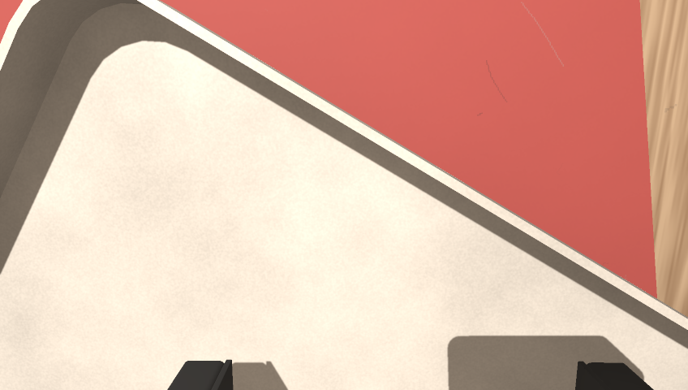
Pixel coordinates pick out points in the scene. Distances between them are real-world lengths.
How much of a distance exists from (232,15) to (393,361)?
11.2cm

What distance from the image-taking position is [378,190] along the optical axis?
0.131 meters

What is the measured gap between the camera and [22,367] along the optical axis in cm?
14.5

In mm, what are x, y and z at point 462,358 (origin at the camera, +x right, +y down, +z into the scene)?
(36, 50, 140)

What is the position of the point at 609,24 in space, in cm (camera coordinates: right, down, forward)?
(7.2, -4.6, 12.3)

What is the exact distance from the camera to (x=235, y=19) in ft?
0.413

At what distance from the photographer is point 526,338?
138mm

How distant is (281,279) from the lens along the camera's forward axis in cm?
13.6

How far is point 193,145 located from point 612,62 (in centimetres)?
11.9

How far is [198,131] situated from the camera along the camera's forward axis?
0.129 meters

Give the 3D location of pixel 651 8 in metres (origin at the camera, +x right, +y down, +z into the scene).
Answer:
(0.084, -0.051, 0.124)

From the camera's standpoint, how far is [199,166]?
131 millimetres

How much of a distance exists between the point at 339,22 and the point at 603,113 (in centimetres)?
7.8

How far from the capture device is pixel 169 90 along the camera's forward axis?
127 mm

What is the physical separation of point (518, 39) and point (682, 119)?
0.053 meters

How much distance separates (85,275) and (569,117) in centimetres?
15.0

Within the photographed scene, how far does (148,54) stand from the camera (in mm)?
125

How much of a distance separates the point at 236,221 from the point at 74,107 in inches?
2.18
